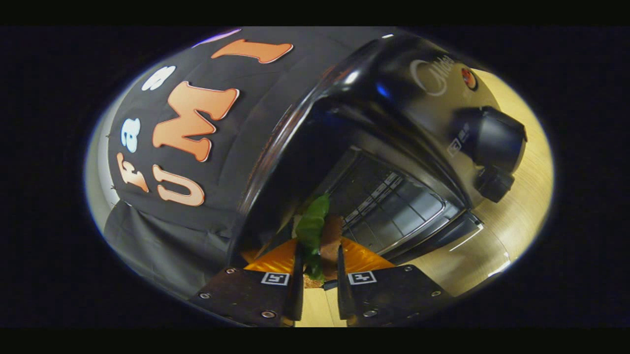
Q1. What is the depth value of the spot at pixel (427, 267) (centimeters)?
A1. It's about 14 centimeters away.

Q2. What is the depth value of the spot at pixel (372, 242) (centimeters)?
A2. It's about 19 centimeters away.

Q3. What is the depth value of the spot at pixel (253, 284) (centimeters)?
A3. It's about 6 centimeters away.

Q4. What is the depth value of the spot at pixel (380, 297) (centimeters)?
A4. It's about 5 centimeters away.

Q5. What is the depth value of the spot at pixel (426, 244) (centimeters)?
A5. It's about 14 centimeters away.

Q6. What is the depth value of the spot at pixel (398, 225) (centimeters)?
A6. It's about 17 centimeters away.

